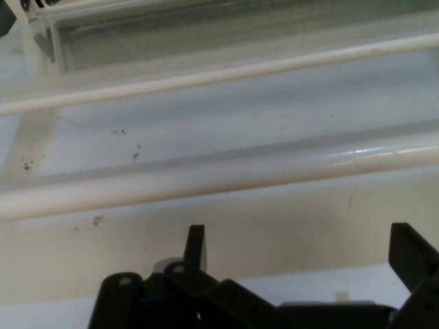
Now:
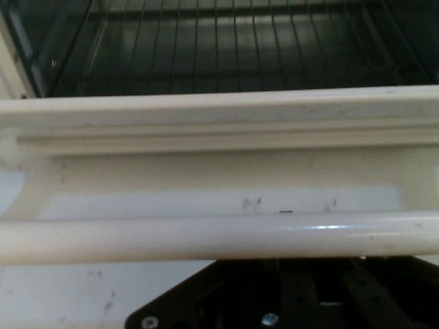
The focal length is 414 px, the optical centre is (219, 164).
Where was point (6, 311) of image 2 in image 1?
[44, 174]
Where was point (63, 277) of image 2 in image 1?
[91, 141]
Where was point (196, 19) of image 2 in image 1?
out of view
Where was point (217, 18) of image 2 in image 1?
out of view
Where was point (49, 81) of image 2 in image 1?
out of view
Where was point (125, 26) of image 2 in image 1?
out of view
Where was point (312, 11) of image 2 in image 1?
out of view
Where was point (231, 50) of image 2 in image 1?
out of view
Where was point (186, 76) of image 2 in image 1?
out of view
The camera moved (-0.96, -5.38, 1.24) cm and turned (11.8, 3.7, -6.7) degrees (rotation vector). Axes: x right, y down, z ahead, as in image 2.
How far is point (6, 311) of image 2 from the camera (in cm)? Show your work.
Same point in image 1: (44, 174)
Lens distortion: small
Corrected for the turn = (44, 174) rotated by (-11.8, -3.7, 6.7) degrees = (2, 239)
Shift in y = 239 - 311 = -72 px
Pixels from centre = 239 - 164 = 75 px
Depth = (focal length × move down - pixels from centre × move ahead) / shift = (414 × (-5.38) - 75 × 1.24) / (-72) = (-2227.32 - 93) / (-72) = -2320.32 / (-72) = 32.2 cm
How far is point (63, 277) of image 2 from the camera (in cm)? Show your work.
Same point in image 1: (91, 141)
Lens distortion: small
Corrected for the turn = (91, 141) rotated by (-11.8, -3.7, 6.7) degrees = (59, 210)
Shift in y = 210 - 277 = -67 px
Pixels from centre = 210 - 164 = 46 px
Depth = (focal length × move down - pixels from centre × move ahead) / shift = (414 × (-5.38) - 46 × 1.24) / (-67) = (-2227.32 - 57.04) / (-67) = -2284.36 / (-67) = 34.1 cm
